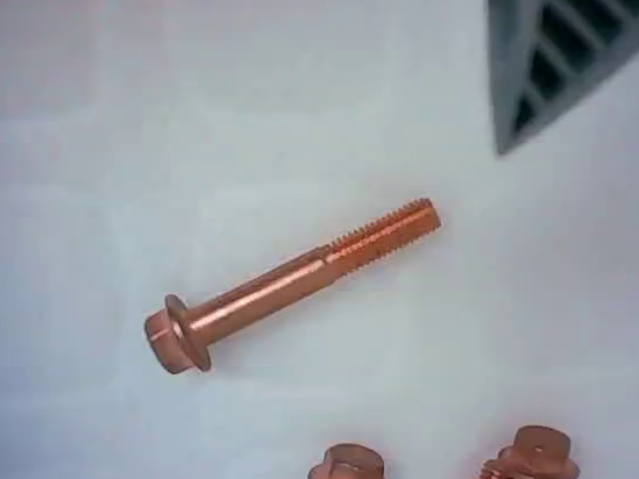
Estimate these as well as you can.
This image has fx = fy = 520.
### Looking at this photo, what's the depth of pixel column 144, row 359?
About 18.8 cm

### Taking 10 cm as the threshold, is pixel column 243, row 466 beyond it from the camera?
Yes

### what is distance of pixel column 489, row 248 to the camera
About 19.4 cm

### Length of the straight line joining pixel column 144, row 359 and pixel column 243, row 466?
About 5.2 cm

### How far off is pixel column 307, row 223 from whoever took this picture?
About 19.0 cm

